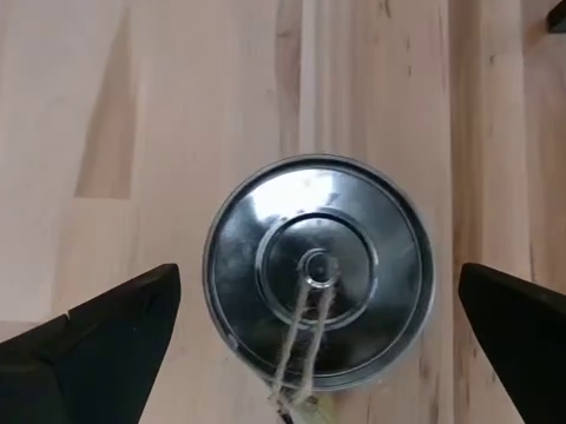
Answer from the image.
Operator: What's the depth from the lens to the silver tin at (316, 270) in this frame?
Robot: 0.127m
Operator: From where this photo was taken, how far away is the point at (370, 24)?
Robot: 0.229m
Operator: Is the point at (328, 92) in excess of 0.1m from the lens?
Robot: Yes
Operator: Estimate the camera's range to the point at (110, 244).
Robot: 0.216m
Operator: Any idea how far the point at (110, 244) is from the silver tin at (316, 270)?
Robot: 0.140m
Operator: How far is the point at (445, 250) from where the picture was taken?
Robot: 0.212m
